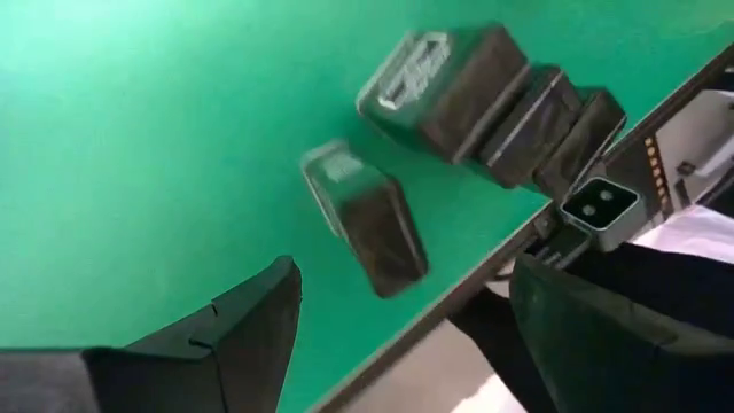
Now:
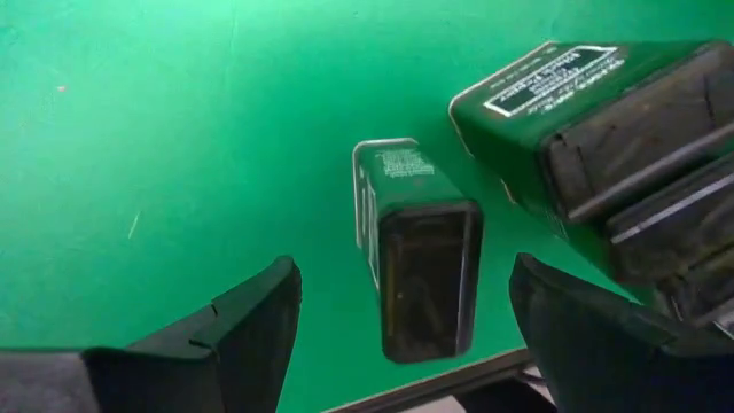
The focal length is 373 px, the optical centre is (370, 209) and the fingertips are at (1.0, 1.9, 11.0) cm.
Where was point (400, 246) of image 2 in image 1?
[357, 226]
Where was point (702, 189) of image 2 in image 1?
[525, 114]
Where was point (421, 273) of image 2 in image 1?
[376, 233]
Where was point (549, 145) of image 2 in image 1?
[421, 125]
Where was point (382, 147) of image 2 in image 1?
[321, 157]
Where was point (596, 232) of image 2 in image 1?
[477, 161]
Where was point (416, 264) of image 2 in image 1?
[371, 232]
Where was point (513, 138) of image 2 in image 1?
[401, 124]
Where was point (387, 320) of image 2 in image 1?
[370, 274]
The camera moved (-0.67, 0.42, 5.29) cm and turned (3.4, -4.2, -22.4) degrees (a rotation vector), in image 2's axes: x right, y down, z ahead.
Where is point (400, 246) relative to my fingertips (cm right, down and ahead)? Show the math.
Match in image 1: (357, 226)
Lens distortion: small
Without the rotation = (357, 226) rotated by (-3.4, 4.2, 22.4) degrees = (374, 247)
Parallax in x = 374 - 400 = -26 px
Pixels from centre = 374 - 370 = 4 px
Depth = (focal length * move right - pixels from centre * move ahead) / parallax = (373 * (-0.67) - 4 * 5.29) / (-26) = (-249.91 - 21.16) / (-26) = -271.07 / (-26) = 10.4 cm
Right of the camera = (x - centre x) * depth / focal length = (400 - 370) * 10.4 / 373 = 0.8 cm
Down from the camera = (y - centre y) * depth / focal length = (246 - 209) * 10.4 / 373 = 1.0 cm
Offset = (right, down, depth) - fingertips = (0.8, 1.0, 10.4) - (1.0, 1.9, 11.0) = (-0.2, -0.9, -0.6) cm
Between the fingers? maybe
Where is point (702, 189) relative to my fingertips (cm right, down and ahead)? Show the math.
Match in image 1: (525, 114)
Lens distortion: small
Without the rotation = (525, 114) rotated by (-3.4, 4.2, 22.4) degrees = (577, 207)
Parallax in x = 577 - 702 = -125 px
Pixels from centre = 577 - 370 = 207 px
Depth = (focal length * move right - pixels from centre * move ahead) / parallax = (373 * (-0.67) - 207 * 5.29) / (-125) = (-249.91 - 1095.03) / (-125) = -1344.94 / (-125) = 10.8 cm
Right of the camera ≈ 9.8 cm
Down from the camera ≈ -0.6 cm
Offset = (right, down, depth) - fingertips = (9.8, -0.6, 10.8) - (1.0, 1.9, 11.0) = (8.8, -2.5, -0.2) cm
Between the fingers? no
